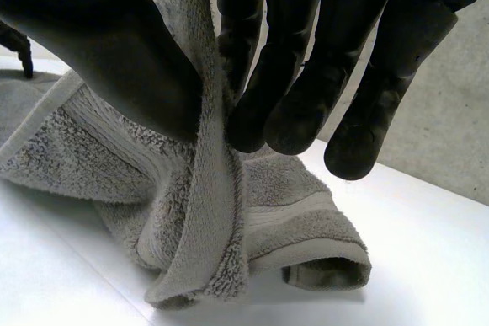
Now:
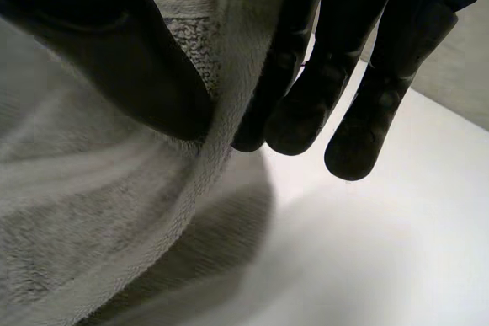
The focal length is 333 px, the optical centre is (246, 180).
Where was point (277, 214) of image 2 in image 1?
out of view
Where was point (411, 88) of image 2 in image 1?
[399, 171]
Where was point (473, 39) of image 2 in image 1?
[449, 121]
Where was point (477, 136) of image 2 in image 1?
[482, 211]
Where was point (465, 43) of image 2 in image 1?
[442, 125]
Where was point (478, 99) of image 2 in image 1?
[469, 176]
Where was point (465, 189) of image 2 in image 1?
out of view
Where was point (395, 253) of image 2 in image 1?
out of view
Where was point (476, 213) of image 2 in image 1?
out of view
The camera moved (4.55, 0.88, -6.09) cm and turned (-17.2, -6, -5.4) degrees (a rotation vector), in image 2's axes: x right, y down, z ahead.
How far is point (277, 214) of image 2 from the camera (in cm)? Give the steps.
Same point in image 1: out of view, so can't triangulate
Estimated depth ≈ 28.0 cm
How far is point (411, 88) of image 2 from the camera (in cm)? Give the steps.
Same point in image 1: (399, 171)
Lens distortion: small
Without the rotation = (399, 171) rotated by (17.2, 6, 5.4) degrees = (458, 82)
Disparity in x = 458 - 411 = 47 px
Pixels from centre = 458 - 246 = 212 px
Depth = (focal length × move right - pixels from centre × move ahead) / disparity = (333 × 4.55 - 212 × (-6.09)) / 47 = (1515.15 - (-1291.08)) / 47 = 2806.23 / 47 = 59.7 cm
